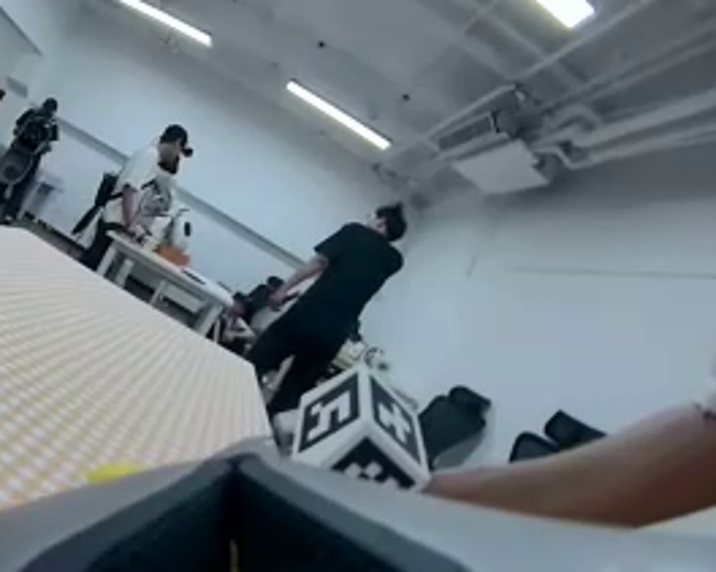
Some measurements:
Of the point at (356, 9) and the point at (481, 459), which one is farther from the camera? I think the point at (356, 9).
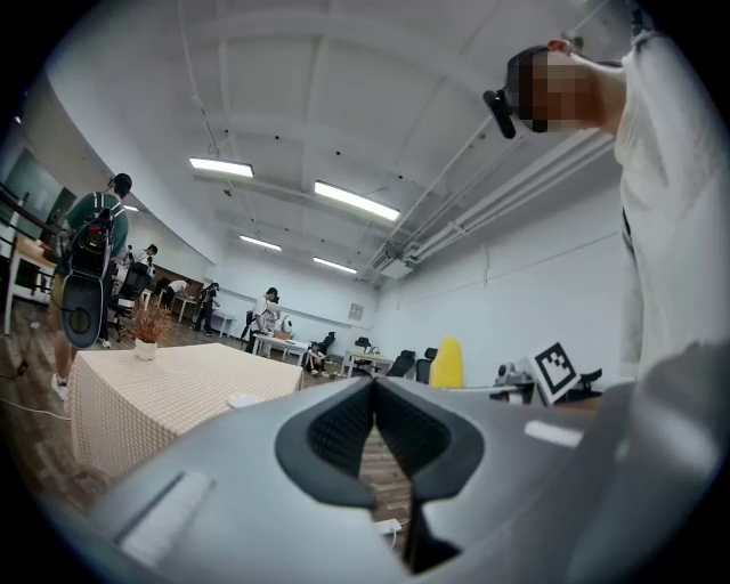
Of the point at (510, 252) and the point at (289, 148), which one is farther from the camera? I think the point at (289, 148).
